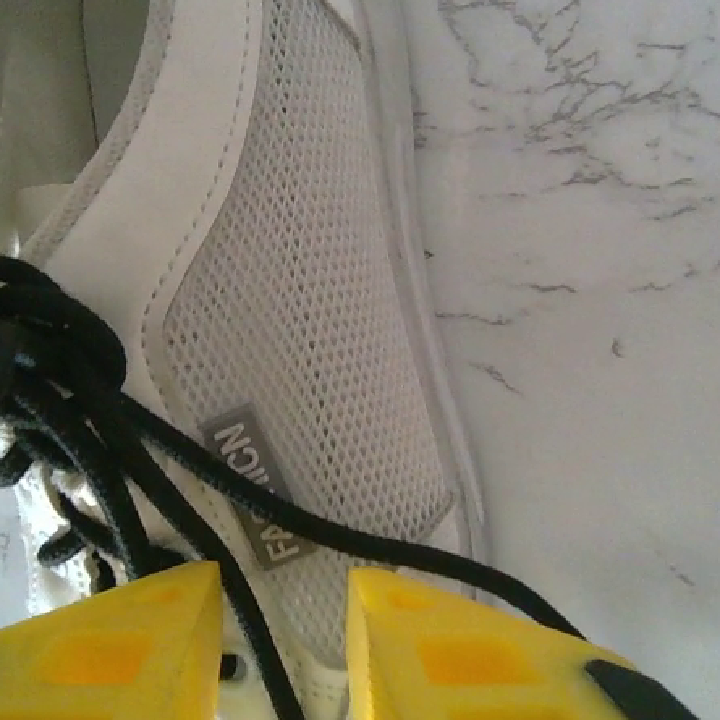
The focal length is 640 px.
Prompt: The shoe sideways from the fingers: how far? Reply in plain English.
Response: Measured sideways from the fingers, the position of the shoe is 1.7 centimetres left.

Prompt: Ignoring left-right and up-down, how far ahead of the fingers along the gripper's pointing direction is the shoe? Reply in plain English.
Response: Along where the gripper points, the separation between its tips and the shoe is 3.1 centimetres.

